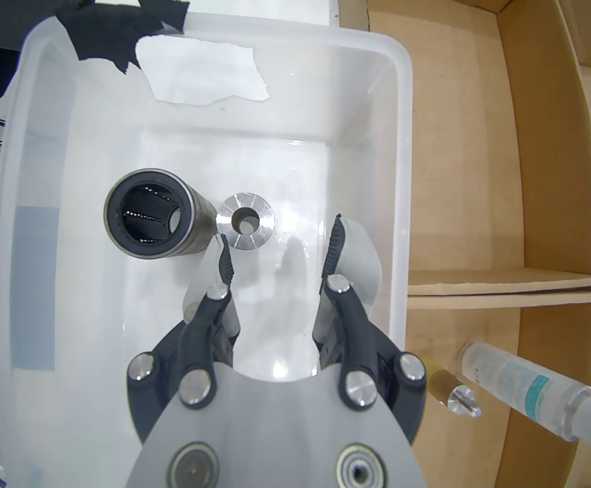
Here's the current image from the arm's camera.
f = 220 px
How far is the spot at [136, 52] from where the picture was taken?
Roughly 11.3 centimeters from the viewpoint.
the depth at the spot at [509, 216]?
Roughly 21.6 centimeters from the viewpoint.
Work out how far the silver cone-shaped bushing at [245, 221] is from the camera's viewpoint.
Depth: 15.5 centimeters.
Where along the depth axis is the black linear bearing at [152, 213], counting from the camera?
The black linear bearing at [152, 213] sits about 15.6 centimeters away.
